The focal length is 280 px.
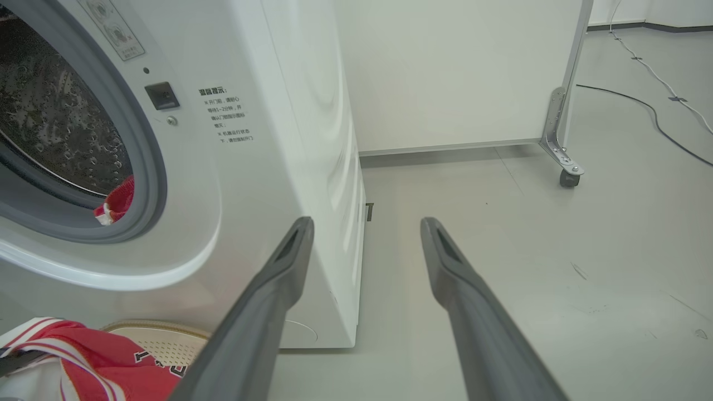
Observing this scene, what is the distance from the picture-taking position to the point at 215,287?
0.387 meters

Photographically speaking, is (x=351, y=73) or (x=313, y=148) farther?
(x=351, y=73)

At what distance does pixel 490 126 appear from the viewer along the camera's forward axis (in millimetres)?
851

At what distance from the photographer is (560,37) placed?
683mm

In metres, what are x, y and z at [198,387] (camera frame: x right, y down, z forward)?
(-0.030, 0.034, 0.054)

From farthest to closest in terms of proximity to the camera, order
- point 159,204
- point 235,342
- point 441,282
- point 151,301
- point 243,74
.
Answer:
point 151,301, point 159,204, point 243,74, point 441,282, point 235,342

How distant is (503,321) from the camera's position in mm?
67

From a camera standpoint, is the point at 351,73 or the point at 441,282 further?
the point at 351,73

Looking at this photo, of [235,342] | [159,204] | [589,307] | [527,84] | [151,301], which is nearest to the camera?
[235,342]

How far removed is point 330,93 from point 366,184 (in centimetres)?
52.8

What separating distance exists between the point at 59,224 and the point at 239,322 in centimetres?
47.3

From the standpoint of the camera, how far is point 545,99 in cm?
78.6

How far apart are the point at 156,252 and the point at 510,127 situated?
3.150 feet

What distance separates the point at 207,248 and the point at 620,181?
105.8 centimetres

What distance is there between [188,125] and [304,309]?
0.289 m

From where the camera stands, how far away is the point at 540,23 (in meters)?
0.669

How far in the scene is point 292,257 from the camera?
9.0cm

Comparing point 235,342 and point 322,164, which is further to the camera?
point 322,164

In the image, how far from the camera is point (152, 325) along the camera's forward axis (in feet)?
1.500

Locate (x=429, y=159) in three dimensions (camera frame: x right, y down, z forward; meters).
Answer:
(0.288, -0.224, 1.013)

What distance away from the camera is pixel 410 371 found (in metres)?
0.482

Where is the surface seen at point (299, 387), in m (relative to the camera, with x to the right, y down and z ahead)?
(-0.093, 0.304, 0.493)
